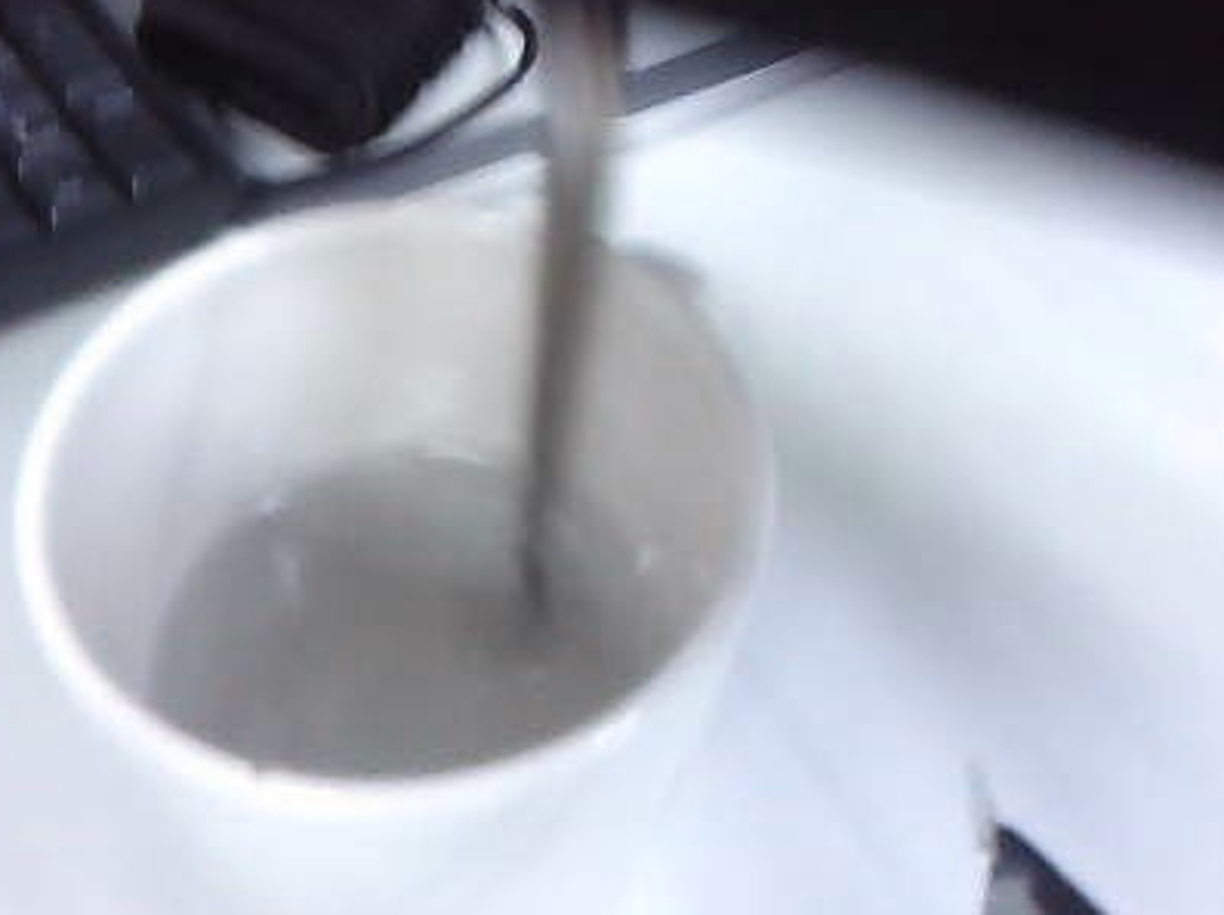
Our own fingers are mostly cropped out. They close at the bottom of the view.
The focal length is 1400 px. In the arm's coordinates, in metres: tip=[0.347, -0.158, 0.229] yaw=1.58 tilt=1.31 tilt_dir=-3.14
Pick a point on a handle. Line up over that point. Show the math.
Handle: pixel (571, 312)
Spot straight below the gripper: below the picture
Offset right in the picture ~ 0.008 m
Offset up in the picture ~ 0.092 m
Picture right, in the arm's axes = (cos(yaw), sin(yaw)) = (cos(1.58), sin(1.58)) = (-0.009, 1.000)
Picture up, in the arm's axes = (-sin(yaw), cos(yaw)) = (-1.000, -0.009)
Move = offset right * picture right + offset up * picture up = 0.008 * (-0.009, 1.000) + 0.092 * (-1.000, -0.009) = (-0.092, 0.007) m
Goal = tip + move = (0.347, -0.158) + (-0.092, 0.007) = (0.255, -0.151) m
Distance to move = sqrt((-0.092)**2 + 0.007**2) = 0.092 m
Already lined up (within 0.02 m)? 0.092 >= 0.02, so no
